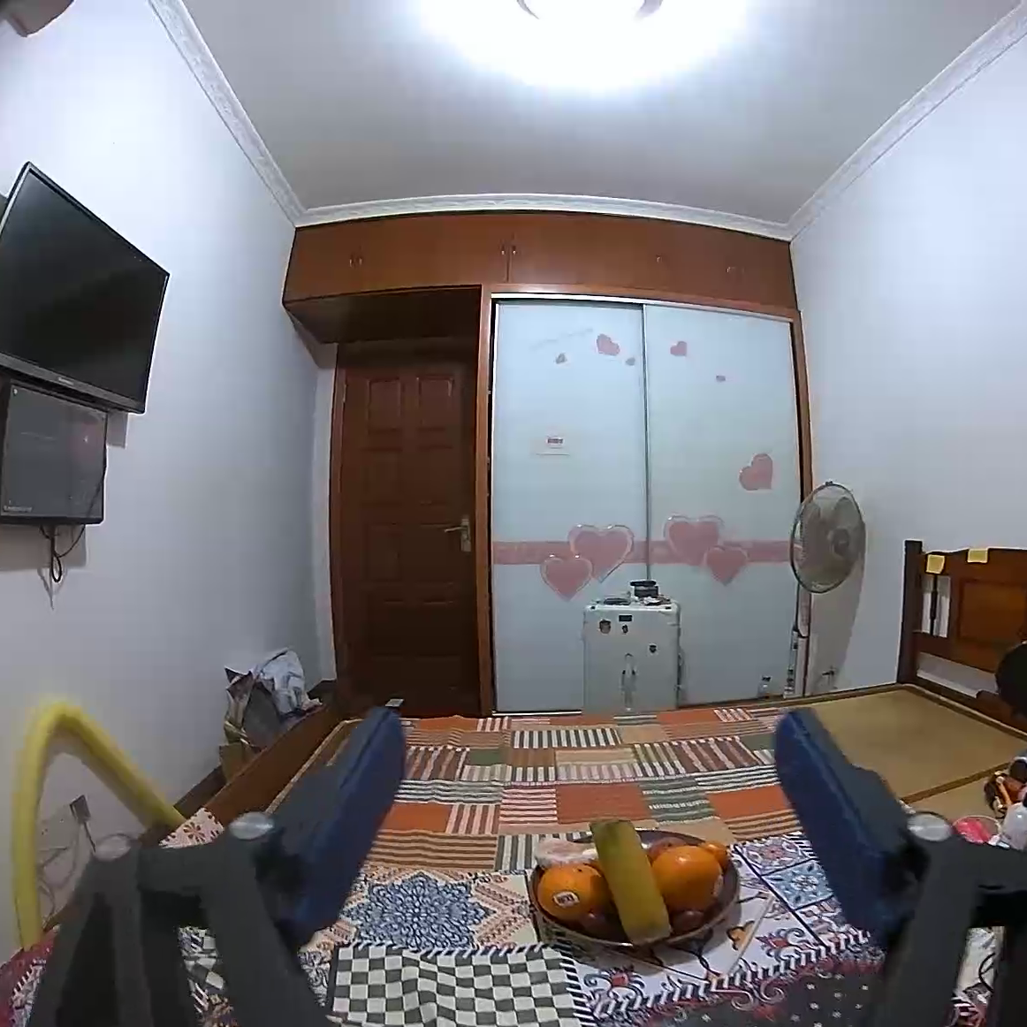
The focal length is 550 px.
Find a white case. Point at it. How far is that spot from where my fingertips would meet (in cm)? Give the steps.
Where the fingertips would meet: at (591, 712), depth ≈ 13.1 cm
White case: at (631, 650), depth ≈ 202.0 cm
Forward = object depth − fingertip depth = 202.0 − 13.1 = 188.9 cm
Right of the fingertips ≈ 14.6 cm
Down from the fingertips ≈ 26.5 cm
Distance = √(forward² + right² + down²) = √(188.9² + 14.6² + 26.5²) = 191.3 cm
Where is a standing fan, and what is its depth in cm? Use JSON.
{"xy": [827, 540], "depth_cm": 193.1}
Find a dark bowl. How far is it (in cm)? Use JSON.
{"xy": [734, 886], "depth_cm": 42.2}
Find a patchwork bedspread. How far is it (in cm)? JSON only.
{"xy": [467, 1017], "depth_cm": 28.2}
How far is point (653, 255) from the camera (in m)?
2.29
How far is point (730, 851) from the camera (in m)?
0.52
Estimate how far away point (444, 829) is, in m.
0.89
